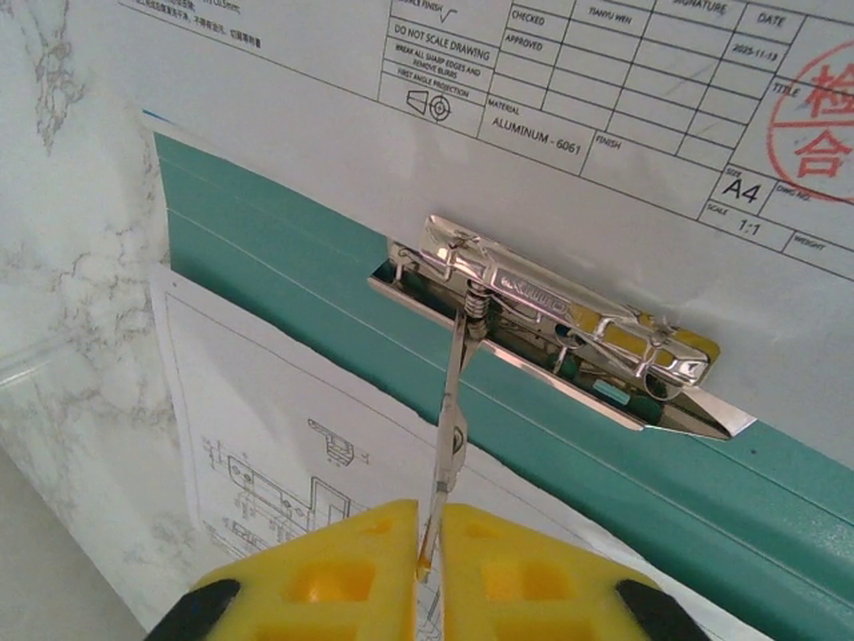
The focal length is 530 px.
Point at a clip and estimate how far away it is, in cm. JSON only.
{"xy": [635, 367], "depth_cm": 11.4}
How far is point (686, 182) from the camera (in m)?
0.097
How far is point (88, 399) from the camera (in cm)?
36.0
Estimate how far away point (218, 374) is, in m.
0.230
